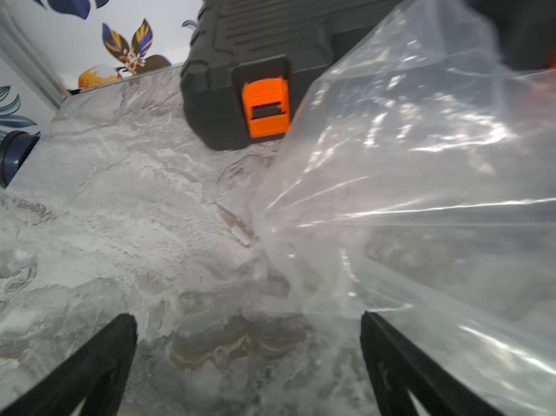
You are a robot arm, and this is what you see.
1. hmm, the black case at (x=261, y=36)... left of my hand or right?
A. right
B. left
A.
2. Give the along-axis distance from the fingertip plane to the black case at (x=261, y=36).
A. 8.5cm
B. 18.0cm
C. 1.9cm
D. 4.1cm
B.
